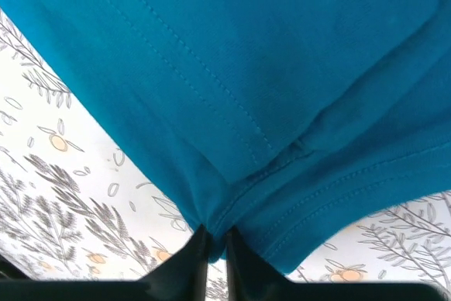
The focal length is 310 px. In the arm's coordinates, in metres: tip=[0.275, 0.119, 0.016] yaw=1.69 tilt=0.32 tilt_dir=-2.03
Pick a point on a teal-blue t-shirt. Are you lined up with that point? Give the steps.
Teal-blue t-shirt: pixel (287, 119)
Where the gripper would land: (216, 228)
Error right in the picture ≈ 0.026 m
Error up in the picture ≈ 0.066 m
Picture right, in the arm's axes = (cos(yaw), sin(yaw)) = (cos(1.69), sin(1.69)) = (-0.119, 0.993)
Picture up, in the arm's axes = (-sin(yaw), cos(yaw)) = (-0.993, -0.119)
Move = error right * picture right + error up * picture up = 0.026 * (-0.119, 0.993) + 0.066 * (-0.993, -0.119) = (-0.069, 0.018) m
New position = tip + move = (0.275, 0.119) + (-0.069, 0.018) = (0.206, 0.137) m
Distance to move = sqrt((-0.069)^2 + 0.018^2) = 0.071 m
Lined up (within 0.02 m)? 0.071 >= 0.02, so no
